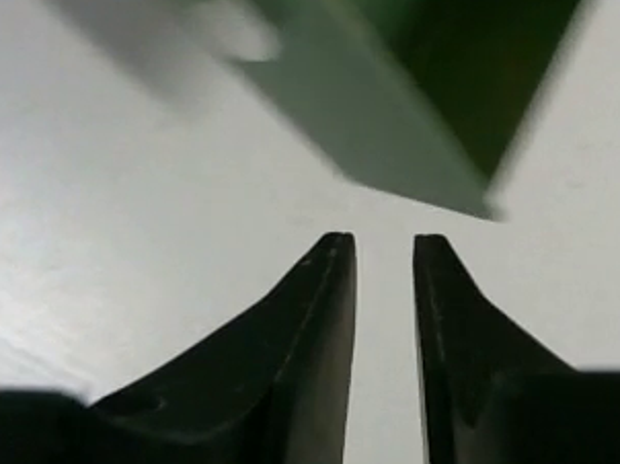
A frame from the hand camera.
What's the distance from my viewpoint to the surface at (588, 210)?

54.8 centimetres

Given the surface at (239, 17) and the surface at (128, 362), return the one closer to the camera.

the surface at (239, 17)

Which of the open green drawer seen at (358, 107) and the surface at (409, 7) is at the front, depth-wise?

the open green drawer seen at (358, 107)

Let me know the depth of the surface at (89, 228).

29.5 centimetres

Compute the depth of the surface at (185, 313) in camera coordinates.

32.9 centimetres

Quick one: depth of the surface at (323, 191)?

37.0 centimetres

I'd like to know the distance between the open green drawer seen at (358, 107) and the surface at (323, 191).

16.5 centimetres

